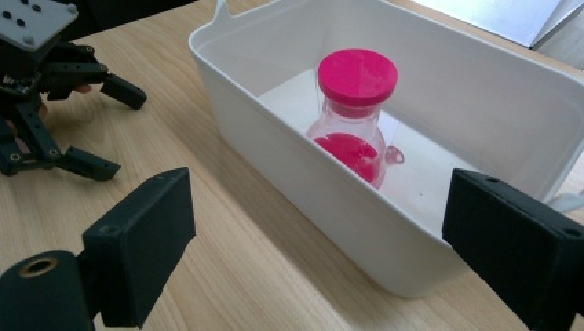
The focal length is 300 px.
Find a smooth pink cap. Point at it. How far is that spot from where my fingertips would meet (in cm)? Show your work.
Where the fingertips would meet: pixel (315, 182), depth ≈ 11.2 cm
Smooth pink cap: pixel (357, 72), depth ≈ 16.2 cm
Forward = object depth − fingertip depth = 16.2 − 11.2 = 5.0 cm
Right of the fingertips ≈ 2.7 cm
Down from the fingertips ≈ -5.7 cm
Total distance = √(forward² + right² + down²) = √(5.0² + 2.7² + (-5.7)²) = 8.0 cm
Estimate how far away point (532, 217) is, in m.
0.067
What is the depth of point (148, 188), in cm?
8.0
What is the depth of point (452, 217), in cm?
9.4
